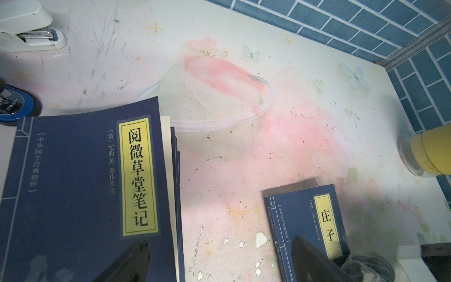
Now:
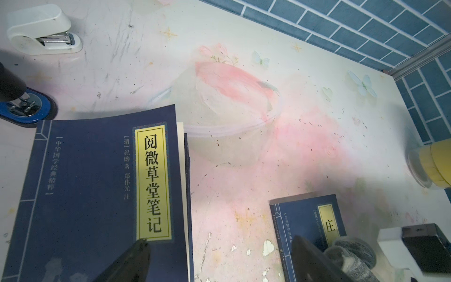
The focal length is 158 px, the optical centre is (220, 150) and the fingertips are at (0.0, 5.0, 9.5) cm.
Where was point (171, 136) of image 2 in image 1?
[155, 128]
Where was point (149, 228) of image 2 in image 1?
[135, 222]
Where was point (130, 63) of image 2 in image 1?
[116, 59]
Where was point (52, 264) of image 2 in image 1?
[36, 261]
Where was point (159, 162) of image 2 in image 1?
[144, 155]
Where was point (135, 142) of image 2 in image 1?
[119, 136]
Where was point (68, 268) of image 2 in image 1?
[53, 265]
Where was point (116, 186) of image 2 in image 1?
[100, 181]
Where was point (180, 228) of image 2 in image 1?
[166, 220]
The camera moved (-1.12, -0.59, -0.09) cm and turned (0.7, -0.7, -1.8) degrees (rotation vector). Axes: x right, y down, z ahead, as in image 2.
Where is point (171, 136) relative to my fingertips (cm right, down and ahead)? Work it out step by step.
In image 1: (155, 128)
Lens distortion: small
Corrected for the turn = (155, 128) rotated by (-0.7, 0.7, 1.8) degrees = (158, 128)
Shift in x = 158 - 171 = -13 px
Pixels from centre = 158 - 220 = -62 px
Depth = (focal length × move right - pixels from centre × move ahead) / shift = (158 × (-1.12) - (-62) × (-0.09)) / (-13) = (-176.96 - 5.58) / (-13) = -182.54 / (-13) = 14.0 cm
Right of the camera = (x - centre x) × depth / focal length = (171 - 220) × 14.0 / 158 = -4.3 cm
Down from the camera = (y - centre y) × depth / focal length = (136 - 150) × 14.0 / 158 = -1.2 cm
Offset = (right, down, depth) - fingertips = (-4.3, -1.2, 14.0) - (0.0, 5.0, 9.5) = (-4.3, -6.2, 4.5) cm
Would the fingertips close on that exact spot? no
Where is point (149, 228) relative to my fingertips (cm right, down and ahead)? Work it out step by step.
In image 1: (135, 222)
Lens distortion: small
Corrected for the turn = (135, 222) rotated by (-0.7, 0.7, 1.8) degrees = (135, 221)
Shift in x = 135 - 149 = -14 px
Pixels from centre = 135 - 220 = -85 px
Depth = (focal length × move right - pixels from centre × move ahead) / shift = (158 × (-1.12) - (-85) × (-0.09)) / (-14) = (-176.96 - 7.65) / (-14) = -184.61 / (-14) = 13.2 cm
Right of the camera ≈ -6.0 cm
Down from the camera ≈ 6.1 cm
Offset = (right, down, depth) - fingertips = (-6.0, 6.1, 13.2) - (0.0, 5.0, 9.5) = (-6.0, 1.1, 3.7) cm
Would the fingertips close on that exact spot? no
